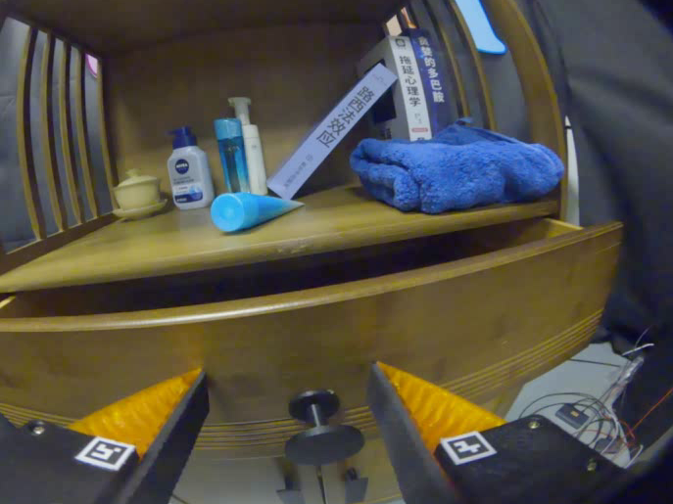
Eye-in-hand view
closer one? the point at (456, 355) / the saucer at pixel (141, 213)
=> the point at (456, 355)
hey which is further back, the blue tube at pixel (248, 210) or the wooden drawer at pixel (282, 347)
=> the blue tube
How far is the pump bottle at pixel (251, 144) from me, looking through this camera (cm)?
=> 44.0 centimetres
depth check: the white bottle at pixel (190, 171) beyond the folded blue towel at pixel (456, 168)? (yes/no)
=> yes
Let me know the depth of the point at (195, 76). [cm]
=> 42.9 centimetres
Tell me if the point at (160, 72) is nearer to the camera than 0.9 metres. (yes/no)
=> yes
